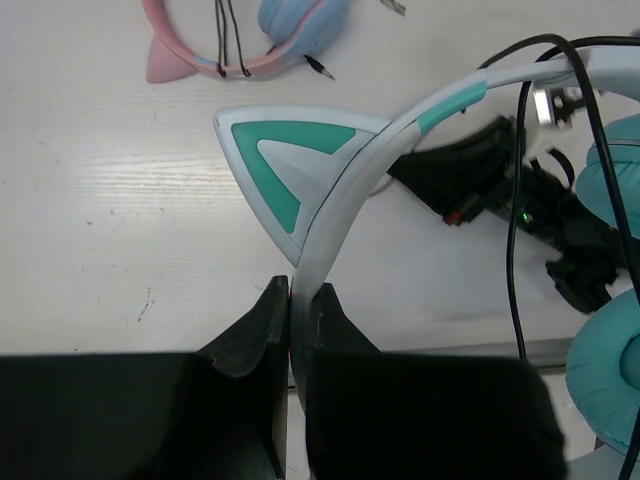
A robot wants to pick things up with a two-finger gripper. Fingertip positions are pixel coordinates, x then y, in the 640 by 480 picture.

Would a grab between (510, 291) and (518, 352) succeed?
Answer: Yes

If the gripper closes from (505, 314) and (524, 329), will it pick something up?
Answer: No

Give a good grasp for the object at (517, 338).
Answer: [[502, 324], [528, 319]]

